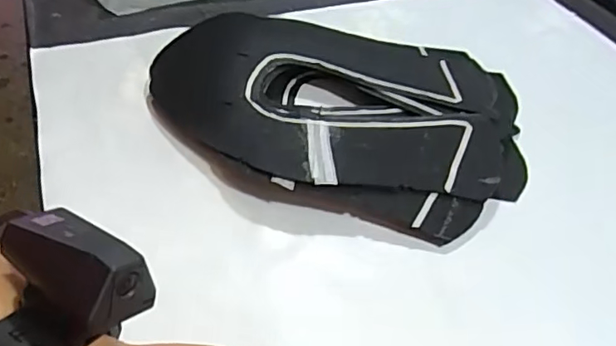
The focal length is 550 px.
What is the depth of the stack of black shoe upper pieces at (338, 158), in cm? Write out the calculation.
Opposite edges: (152, 60), (528, 177)
Actual span ≈ 29.0 cm
Span in pixels = √((528 - 152)² + (177 - 60)²) = 394 px
Distance = focal length · actual span / span in pixels = 550 · 29.0 / 394 = 40.5 cm
